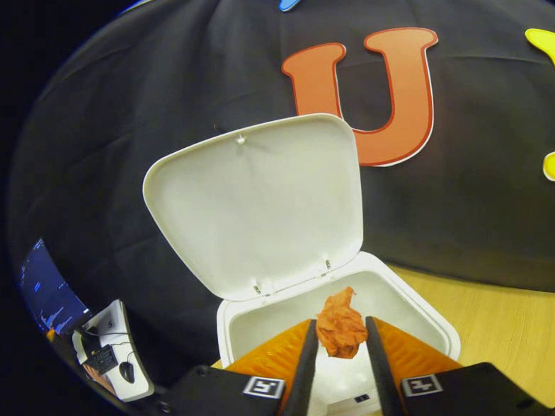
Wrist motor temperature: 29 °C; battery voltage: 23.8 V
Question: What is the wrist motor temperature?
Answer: 29 °C

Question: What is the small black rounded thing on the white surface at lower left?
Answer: a computer mouse

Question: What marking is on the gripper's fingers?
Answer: black and white square tags

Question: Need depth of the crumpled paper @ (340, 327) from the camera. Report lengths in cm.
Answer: 11.5

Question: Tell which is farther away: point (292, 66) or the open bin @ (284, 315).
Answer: point (292, 66)

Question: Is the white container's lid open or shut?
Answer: The lid is open.

